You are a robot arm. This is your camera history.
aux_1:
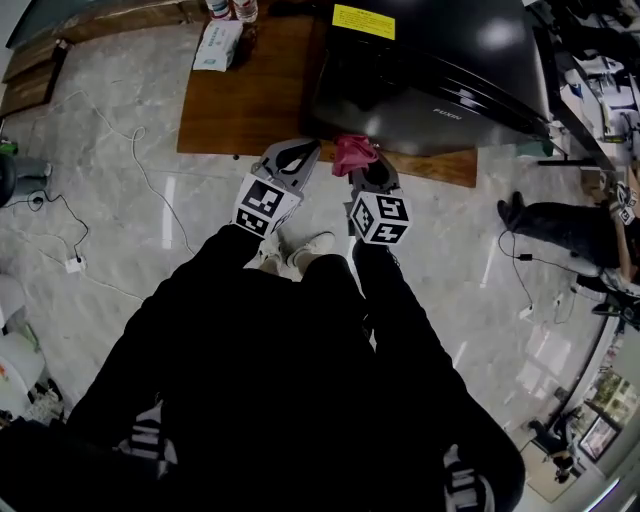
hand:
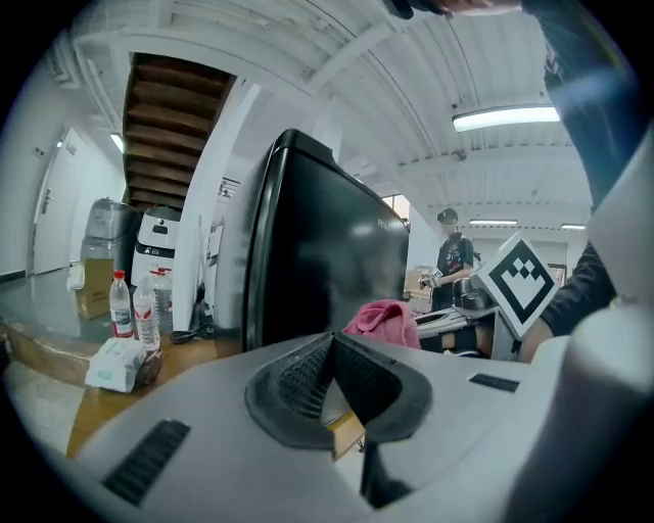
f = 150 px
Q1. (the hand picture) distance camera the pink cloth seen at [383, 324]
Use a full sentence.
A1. Relative to the camera, the pink cloth seen at [383, 324] sits at a depth of 13.1 cm.

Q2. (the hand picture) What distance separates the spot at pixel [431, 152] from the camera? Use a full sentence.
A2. The spot at pixel [431, 152] is at a depth of 182.7 cm.

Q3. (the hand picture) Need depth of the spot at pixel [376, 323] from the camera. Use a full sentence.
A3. The spot at pixel [376, 323] has a depth from the camera of 13.5 cm.

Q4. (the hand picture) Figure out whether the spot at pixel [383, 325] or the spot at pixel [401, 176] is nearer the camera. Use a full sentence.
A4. Comparing the spot at pixel [401, 176] with the spot at pixel [383, 325], the nearer to the camera is the spot at pixel [383, 325].

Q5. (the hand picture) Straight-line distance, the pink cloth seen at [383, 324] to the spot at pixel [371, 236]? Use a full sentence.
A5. distance from the pink cloth seen at [383, 324] to the spot at pixel [371, 236] is roughly 16.3 cm

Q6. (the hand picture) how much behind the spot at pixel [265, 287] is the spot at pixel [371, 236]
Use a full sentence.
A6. The spot at pixel [371, 236] is more remote from the camera than the spot at pixel [265, 287] by 11.4 cm.

